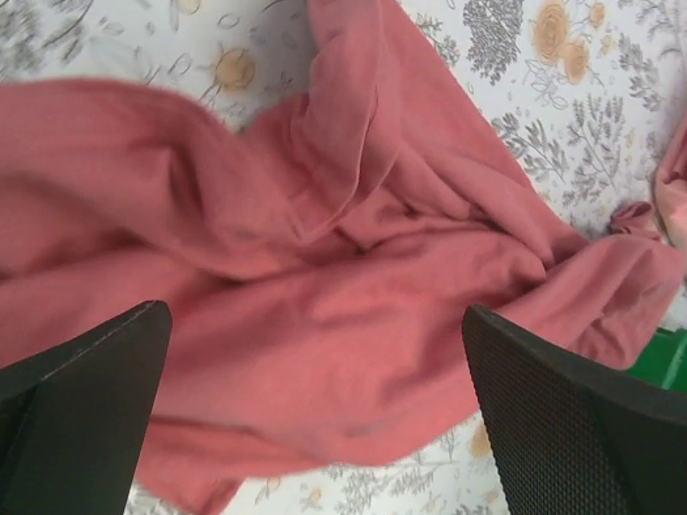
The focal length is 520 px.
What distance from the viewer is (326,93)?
200mm

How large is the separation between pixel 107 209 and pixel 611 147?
1.348 feet

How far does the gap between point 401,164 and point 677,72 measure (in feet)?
1.19

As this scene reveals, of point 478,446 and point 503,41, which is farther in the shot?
point 478,446

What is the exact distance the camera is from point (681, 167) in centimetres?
49.6

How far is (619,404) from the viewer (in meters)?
0.08

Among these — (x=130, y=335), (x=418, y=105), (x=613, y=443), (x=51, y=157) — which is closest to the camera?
(x=613, y=443)

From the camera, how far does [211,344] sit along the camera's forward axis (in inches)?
8.28

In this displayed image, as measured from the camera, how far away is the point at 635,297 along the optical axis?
16.58 inches

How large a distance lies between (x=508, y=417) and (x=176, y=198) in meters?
0.15

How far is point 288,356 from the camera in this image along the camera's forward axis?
8.60 inches

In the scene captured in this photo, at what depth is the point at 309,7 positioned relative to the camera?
8.33 inches

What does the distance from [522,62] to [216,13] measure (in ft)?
0.71

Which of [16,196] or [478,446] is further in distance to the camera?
[478,446]

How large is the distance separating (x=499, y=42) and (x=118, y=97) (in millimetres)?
237

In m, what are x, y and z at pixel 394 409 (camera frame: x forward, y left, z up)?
(0.257, -0.025, -0.076)

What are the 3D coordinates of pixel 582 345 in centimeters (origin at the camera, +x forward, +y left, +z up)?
(48.1, -21.9, -8.1)

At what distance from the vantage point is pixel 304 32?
0.776 feet

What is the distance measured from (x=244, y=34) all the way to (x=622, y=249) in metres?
0.32

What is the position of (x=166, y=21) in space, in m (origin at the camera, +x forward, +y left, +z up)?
(0.198, 0.070, 0.094)

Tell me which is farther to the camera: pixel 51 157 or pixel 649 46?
pixel 649 46

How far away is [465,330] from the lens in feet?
0.49

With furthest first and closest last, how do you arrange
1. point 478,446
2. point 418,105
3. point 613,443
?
point 478,446 > point 418,105 > point 613,443
